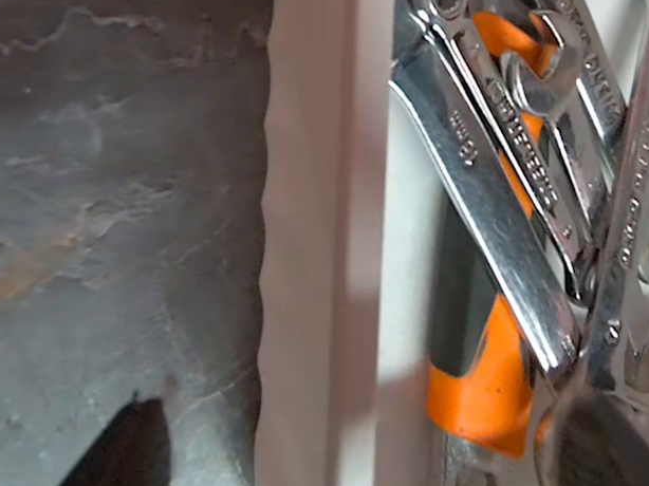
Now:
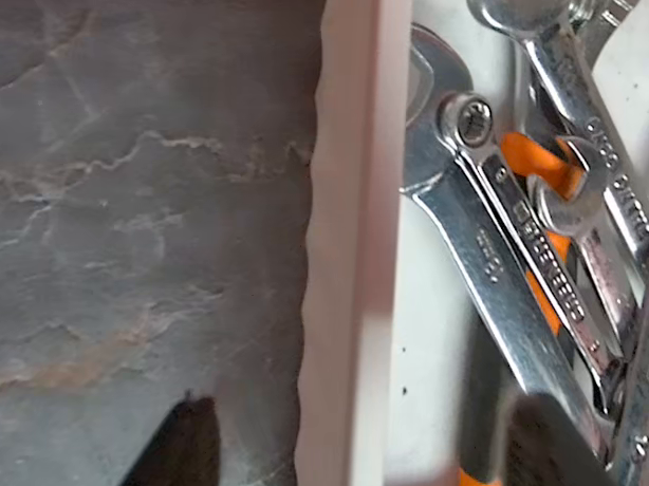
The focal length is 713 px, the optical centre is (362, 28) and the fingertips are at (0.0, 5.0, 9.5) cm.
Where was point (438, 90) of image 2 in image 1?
out of view
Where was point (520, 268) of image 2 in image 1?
[494, 152]
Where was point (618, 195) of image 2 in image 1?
[589, 78]
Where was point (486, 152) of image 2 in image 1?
[459, 26]
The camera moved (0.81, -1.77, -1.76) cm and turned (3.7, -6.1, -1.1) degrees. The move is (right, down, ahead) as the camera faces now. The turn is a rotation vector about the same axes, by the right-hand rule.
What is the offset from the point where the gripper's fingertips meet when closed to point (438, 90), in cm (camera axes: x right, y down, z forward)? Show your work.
Same point in image 1: out of view, so can't triangulate
Depth ≈ 17.4 cm
Right of the camera = (x - centre x) * depth / focal length = (438 - 362) * 17.4 / 713 = 1.9 cm
Down from the camera = (y - centre y) * depth / focal length = (90 - 28) * 17.4 / 713 = 1.5 cm
Offset = (right, down, depth) - fingertips = (1.9, 1.5, 17.4) - (0.0, 5.0, 9.5) = (1.9, -3.5, 7.9) cm
Would closing now pinch that exact spot? no
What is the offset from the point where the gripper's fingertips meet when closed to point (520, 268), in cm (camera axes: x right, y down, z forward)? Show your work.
Same point in image 1: (494, 152)
Lens distortion: small, but non-square pixels can throw off triangulation
Depth ≈ 17.9 cm
Right of the camera ≈ 4.0 cm
Down from the camera ≈ 5.7 cm
Offset = (right, down, depth) - fingertips = (4.0, 5.7, 17.9) - (0.0, 5.0, 9.5) = (4.0, 0.7, 8.4) cm
Would closing now pinch that exact spot? no
